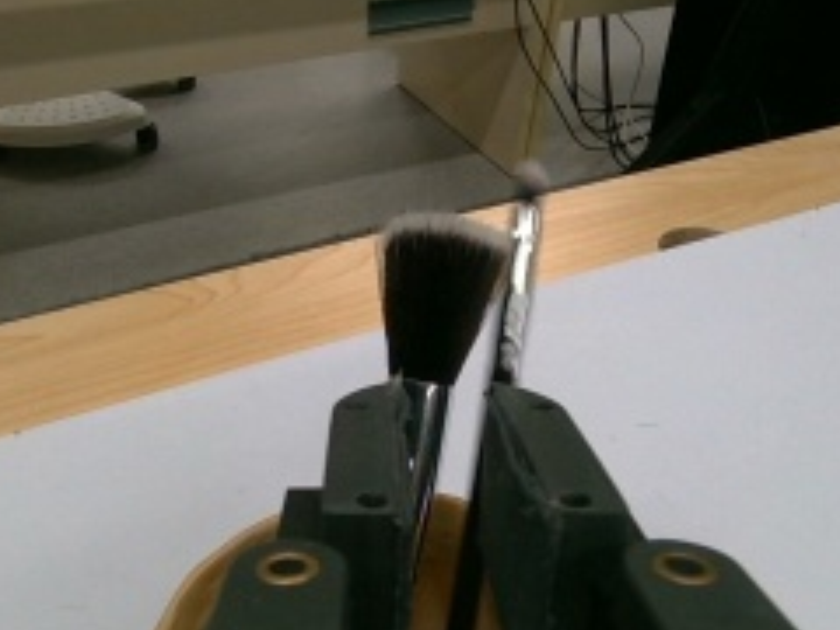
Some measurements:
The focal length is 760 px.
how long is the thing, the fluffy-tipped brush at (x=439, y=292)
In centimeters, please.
3
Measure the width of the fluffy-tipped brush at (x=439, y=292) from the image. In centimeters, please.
2
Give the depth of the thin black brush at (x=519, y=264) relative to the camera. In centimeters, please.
14
